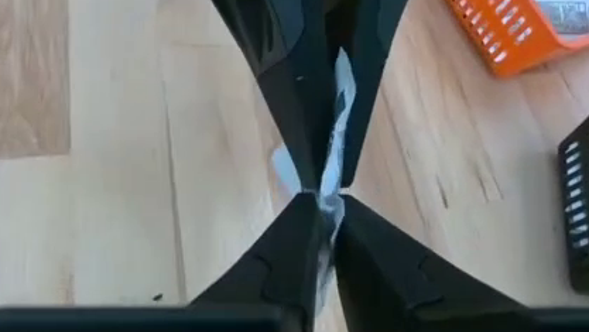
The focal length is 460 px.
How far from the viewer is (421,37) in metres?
0.28

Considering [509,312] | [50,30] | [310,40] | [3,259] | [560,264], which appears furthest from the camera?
[560,264]

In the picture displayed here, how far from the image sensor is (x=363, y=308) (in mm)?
82

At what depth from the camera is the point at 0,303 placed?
0.573 feet

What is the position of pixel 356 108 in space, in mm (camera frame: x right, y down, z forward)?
(17, -16, 126)

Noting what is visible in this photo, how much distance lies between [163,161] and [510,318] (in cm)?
18.9

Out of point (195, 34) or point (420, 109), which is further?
point (420, 109)

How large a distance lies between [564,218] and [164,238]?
8.46 inches

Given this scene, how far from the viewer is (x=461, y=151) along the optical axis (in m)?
0.26

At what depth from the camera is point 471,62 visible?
287 millimetres

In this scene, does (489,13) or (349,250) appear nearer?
(349,250)

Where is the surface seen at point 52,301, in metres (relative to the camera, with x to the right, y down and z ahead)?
(-0.094, 0.053, 0.180)

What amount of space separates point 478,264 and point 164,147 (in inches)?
6.53

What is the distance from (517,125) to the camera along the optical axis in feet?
0.92

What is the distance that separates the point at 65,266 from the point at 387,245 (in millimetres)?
154

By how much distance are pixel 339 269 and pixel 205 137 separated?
13.8cm

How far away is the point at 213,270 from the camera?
200mm

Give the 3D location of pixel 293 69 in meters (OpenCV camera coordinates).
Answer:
(0.000, -0.024, 0.115)

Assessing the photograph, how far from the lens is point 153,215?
0.20 metres

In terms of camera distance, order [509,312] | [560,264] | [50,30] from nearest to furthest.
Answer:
1. [509,312]
2. [50,30]
3. [560,264]

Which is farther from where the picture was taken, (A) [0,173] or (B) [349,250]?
(A) [0,173]

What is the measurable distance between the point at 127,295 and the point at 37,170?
6.7cm

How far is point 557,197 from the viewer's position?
10.47 inches
